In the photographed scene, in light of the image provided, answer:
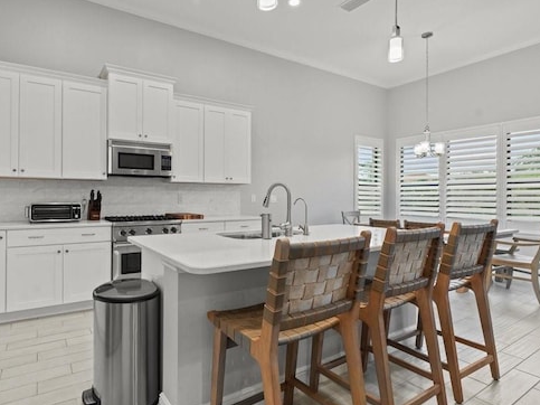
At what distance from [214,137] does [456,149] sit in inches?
169

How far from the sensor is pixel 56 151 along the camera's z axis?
3501 mm

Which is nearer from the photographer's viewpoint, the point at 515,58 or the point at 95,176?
the point at 95,176

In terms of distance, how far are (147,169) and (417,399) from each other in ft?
11.1

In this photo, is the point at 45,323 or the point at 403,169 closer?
the point at 45,323

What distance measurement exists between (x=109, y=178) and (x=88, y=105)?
2.83 feet

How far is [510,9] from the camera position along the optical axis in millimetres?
4631

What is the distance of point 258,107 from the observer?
5564 millimetres

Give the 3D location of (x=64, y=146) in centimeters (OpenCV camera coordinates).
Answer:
(-215, -59, 354)

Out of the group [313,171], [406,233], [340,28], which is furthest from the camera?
[313,171]

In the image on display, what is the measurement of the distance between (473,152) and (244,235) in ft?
16.8

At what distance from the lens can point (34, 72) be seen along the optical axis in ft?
11.0

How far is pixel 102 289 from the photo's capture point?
197cm

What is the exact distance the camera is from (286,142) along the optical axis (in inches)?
232

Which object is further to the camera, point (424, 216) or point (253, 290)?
point (424, 216)

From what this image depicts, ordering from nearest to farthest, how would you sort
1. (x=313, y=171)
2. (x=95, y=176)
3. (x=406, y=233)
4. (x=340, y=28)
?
(x=406, y=233)
(x=95, y=176)
(x=340, y=28)
(x=313, y=171)

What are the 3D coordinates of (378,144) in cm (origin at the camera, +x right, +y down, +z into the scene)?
(215, -115, 734)

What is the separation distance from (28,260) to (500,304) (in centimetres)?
493

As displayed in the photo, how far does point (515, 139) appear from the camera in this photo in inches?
224

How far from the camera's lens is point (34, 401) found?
76.7 inches

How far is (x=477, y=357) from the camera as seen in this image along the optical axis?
275 cm

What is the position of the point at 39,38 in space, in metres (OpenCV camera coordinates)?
(-2.53, -1.80, 3.73)

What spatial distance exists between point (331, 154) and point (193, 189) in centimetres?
285
